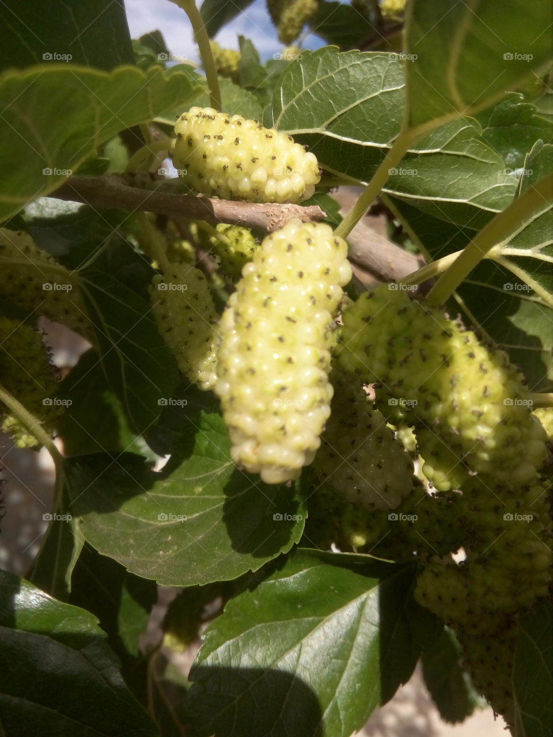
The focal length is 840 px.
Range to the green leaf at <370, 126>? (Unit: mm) 110 mm
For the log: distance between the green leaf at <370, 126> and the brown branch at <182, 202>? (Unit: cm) 2.9 cm
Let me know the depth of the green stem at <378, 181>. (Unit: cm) 9.2 cm
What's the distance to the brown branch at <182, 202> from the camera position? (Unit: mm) 98 mm
